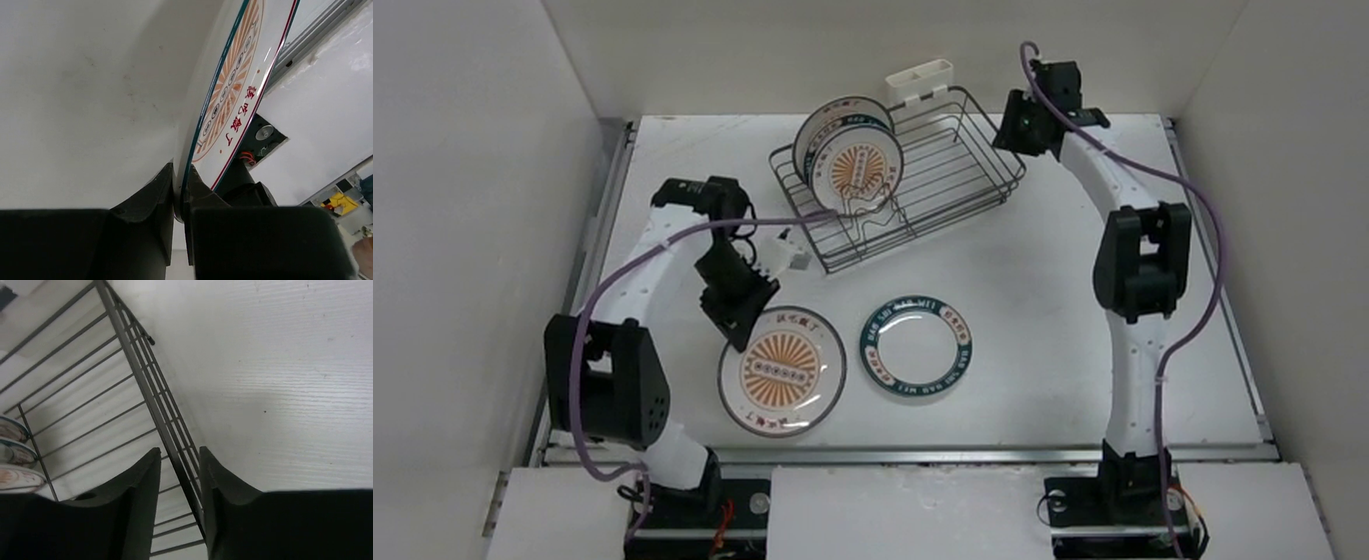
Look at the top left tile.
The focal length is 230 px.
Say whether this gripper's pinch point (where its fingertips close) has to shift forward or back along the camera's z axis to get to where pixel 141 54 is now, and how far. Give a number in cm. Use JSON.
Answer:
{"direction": "forward", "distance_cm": 5.6}

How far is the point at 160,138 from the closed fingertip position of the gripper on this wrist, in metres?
0.148

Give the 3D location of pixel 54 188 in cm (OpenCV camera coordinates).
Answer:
(-17.6, 5.9, 29.6)

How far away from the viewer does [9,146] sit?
9.07 inches

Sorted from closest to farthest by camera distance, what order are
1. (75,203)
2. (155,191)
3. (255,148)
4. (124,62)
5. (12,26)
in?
(155,191) < (12,26) < (124,62) < (75,203) < (255,148)

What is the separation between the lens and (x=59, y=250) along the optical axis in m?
0.030

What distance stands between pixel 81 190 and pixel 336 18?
376mm

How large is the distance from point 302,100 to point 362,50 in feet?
0.292

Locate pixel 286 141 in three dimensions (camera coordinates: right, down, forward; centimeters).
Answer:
(16.8, -0.4, 38.7)

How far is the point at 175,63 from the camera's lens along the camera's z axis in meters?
0.222

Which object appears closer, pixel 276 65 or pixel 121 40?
pixel 121 40

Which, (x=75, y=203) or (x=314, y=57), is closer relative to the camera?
(x=314, y=57)

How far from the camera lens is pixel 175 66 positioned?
0.225m

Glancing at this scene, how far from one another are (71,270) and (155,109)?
235 mm

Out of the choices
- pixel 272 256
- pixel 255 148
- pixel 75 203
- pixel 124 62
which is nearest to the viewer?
pixel 272 256

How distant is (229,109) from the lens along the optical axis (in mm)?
197

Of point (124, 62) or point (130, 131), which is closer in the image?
point (124, 62)

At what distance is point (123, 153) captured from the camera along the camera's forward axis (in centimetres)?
29.0

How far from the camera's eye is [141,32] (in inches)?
7.56

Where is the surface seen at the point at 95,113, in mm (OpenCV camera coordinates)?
(-96, -31, 235)

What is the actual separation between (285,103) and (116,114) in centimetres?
22.5

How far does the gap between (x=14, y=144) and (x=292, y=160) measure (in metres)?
0.441

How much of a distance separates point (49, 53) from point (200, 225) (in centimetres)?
20.6

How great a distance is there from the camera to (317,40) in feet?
0.843

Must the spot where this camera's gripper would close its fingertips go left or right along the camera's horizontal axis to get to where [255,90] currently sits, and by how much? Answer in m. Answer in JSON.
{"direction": "right", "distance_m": 0.066}

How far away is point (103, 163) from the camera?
0.956ft

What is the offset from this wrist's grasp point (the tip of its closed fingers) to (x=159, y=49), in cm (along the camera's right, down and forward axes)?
(-2.0, -10.2, 5.8)
